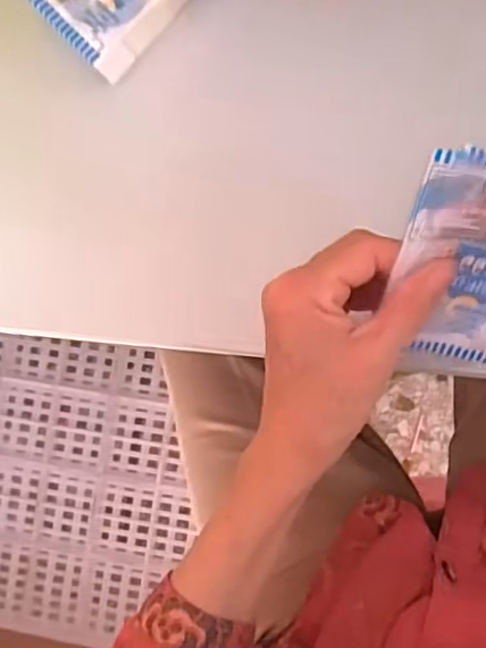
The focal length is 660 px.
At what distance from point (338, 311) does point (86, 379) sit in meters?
0.557

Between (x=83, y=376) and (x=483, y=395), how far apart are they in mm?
477

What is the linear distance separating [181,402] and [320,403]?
1.041 feet

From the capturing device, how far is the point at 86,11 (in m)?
0.426

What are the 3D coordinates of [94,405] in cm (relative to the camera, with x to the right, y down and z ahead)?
(-17.2, 10.1, 80.1)

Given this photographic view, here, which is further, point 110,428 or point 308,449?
point 110,428

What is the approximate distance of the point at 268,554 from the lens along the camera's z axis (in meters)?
0.315

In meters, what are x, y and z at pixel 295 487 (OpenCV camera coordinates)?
(0.025, 0.076, 0.299)

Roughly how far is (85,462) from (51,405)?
8.0 centimetres

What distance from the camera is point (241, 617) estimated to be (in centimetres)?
31.9

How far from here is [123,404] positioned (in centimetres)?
79.1

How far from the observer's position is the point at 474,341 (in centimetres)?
33.2

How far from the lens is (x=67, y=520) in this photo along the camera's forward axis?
788 millimetres

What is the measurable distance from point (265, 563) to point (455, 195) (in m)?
0.192

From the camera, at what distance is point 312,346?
296 millimetres

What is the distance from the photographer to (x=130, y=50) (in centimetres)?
43.2

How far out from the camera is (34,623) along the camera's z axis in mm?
779

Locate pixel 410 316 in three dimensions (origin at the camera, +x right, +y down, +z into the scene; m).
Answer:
(0.078, -0.003, 0.303)

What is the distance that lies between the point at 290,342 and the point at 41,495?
23.26 inches
